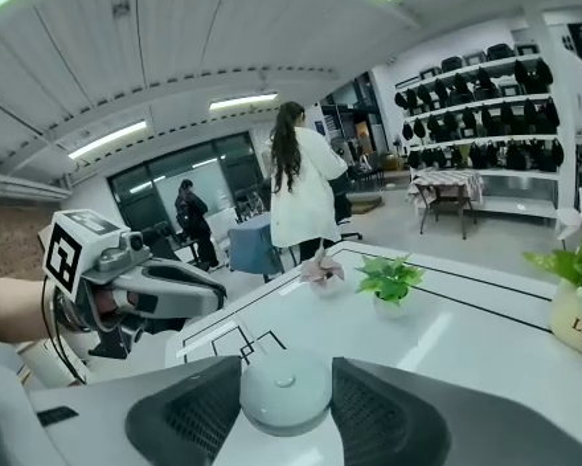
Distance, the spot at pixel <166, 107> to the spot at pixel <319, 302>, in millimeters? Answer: Close to 3931 mm.
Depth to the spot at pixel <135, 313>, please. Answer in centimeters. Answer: 15.3 cm, roughly.
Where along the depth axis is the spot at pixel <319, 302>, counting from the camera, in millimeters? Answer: That's 391 mm.
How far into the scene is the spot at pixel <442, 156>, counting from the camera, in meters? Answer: About 2.266 m.
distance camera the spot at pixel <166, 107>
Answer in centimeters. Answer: It's roughly 279.1 cm from the lens.
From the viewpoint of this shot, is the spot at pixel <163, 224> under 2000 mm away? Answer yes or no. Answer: No
